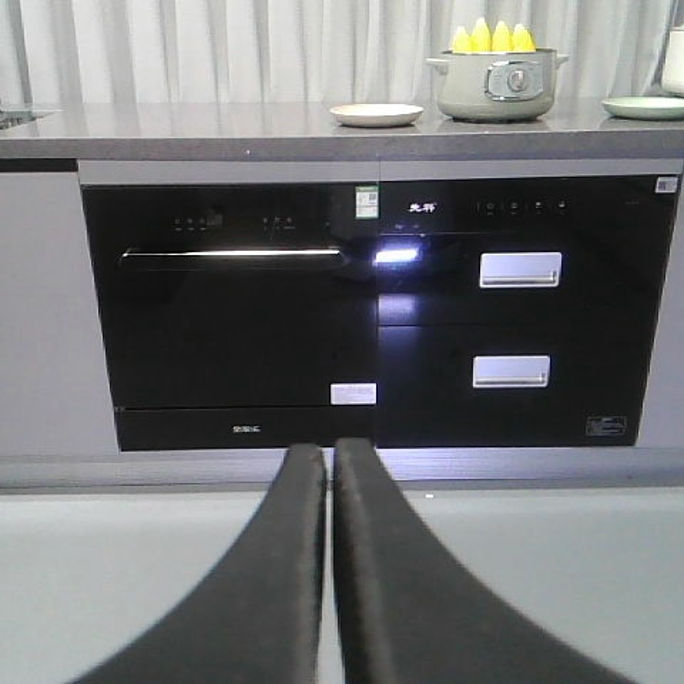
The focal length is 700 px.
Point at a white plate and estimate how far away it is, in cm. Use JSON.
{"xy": [349, 114], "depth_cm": 141.7}
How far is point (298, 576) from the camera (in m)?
0.08
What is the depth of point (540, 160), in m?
1.35
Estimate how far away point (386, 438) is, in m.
1.60
